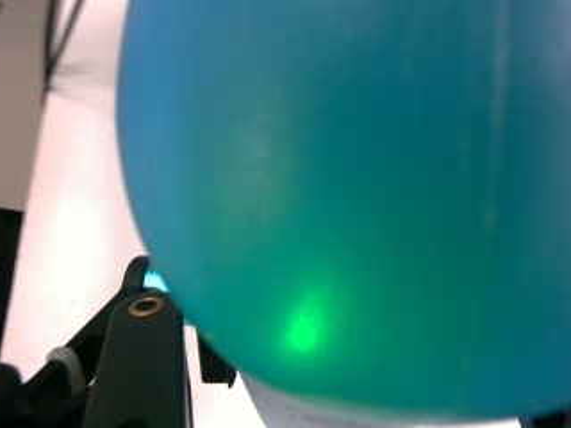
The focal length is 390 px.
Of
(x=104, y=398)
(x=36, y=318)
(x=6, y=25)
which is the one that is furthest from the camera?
(x=6, y=25)

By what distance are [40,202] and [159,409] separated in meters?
0.31

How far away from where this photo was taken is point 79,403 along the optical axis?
0.06 meters

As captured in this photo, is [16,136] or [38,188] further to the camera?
[16,136]

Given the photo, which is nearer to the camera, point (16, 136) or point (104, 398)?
point (104, 398)

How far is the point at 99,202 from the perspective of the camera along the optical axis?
305mm

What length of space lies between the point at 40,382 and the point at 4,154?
1489 millimetres

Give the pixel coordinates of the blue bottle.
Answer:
(397,179)

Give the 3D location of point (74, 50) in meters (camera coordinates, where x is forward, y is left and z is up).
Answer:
(0.390, 0.212, 0.164)

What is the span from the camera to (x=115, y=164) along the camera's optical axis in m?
0.32

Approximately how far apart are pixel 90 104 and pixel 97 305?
0.19m

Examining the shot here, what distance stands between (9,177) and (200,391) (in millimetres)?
1279

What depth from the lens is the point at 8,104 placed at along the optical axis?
136.3cm

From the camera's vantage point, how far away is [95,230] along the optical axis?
292 millimetres

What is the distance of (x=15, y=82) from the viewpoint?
1417 mm

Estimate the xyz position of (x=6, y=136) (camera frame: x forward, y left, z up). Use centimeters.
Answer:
(129.2, 92.5, 25.8)

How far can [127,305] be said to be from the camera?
0.07 metres

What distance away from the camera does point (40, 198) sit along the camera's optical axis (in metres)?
0.30
